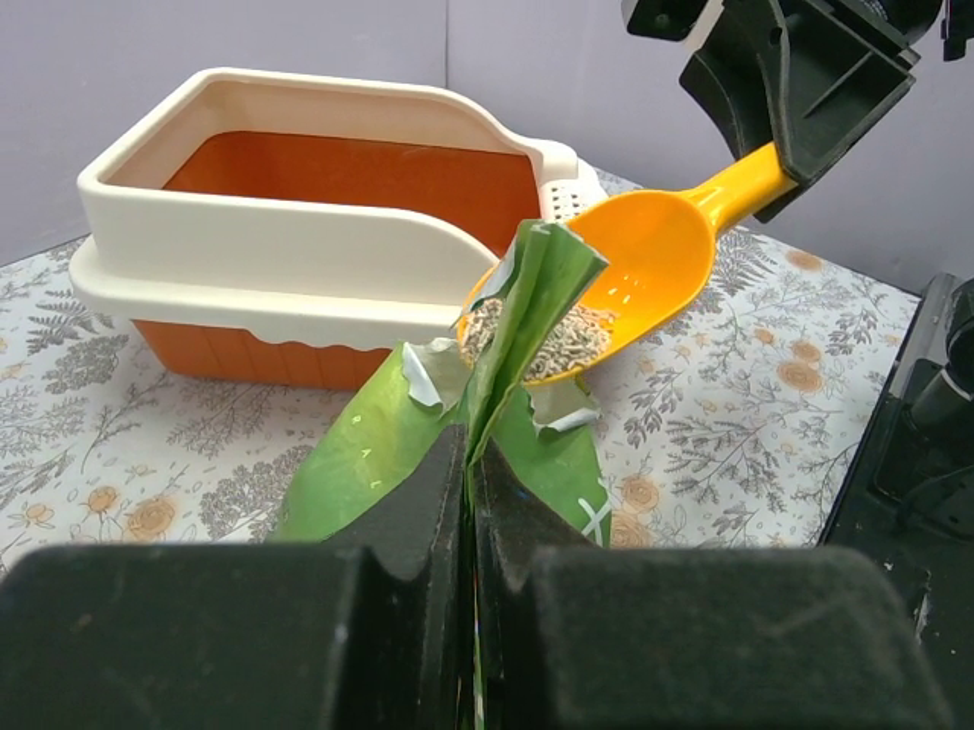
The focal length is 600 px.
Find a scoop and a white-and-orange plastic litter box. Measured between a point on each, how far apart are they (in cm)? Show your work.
Scoop: at (655, 234), depth: about 26.0 cm
White-and-orange plastic litter box: at (292, 224), depth: about 36.0 cm
Difference across the image: about 19.1 cm
Depth difference = 36.0 - 26.0 = 10.0 cm
Distance = sqrt(difference across the image^2 + depth difference^2) = sqrt(19.1^2 + 10.0^2) = 21.6 cm
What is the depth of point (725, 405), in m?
0.503
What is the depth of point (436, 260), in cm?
37.3
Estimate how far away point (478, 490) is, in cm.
10.0
